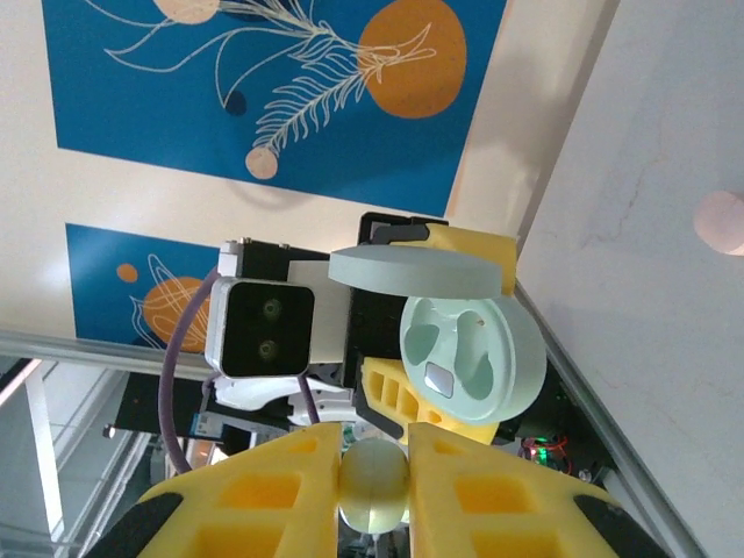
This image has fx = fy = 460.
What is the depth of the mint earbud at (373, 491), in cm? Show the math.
Actual size ≈ 1.8 cm
Edges: (372, 534), (376, 437)
Apparent size = √((376 − 372)² + (534 − 437)²) = 97 px
Distance from the camera = focal length × actual size / apparent size = 460 × 1.8 / 97 = 8.5 cm
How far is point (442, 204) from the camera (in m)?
0.760
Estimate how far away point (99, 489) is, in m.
4.644
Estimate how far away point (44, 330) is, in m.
0.843
